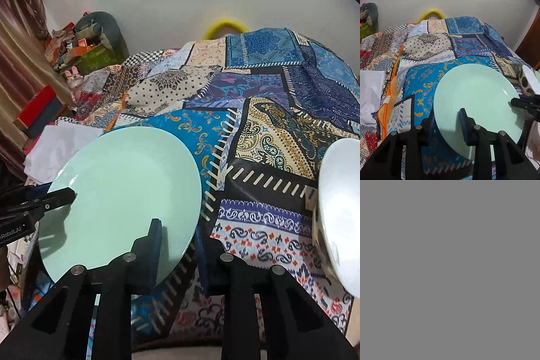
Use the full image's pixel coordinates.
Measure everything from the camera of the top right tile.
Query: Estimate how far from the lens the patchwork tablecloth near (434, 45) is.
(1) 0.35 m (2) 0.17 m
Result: (1)
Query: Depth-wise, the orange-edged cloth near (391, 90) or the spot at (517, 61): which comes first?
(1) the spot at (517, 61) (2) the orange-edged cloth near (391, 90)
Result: (2)
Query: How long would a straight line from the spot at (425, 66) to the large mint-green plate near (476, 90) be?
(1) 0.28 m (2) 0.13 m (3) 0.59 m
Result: (2)
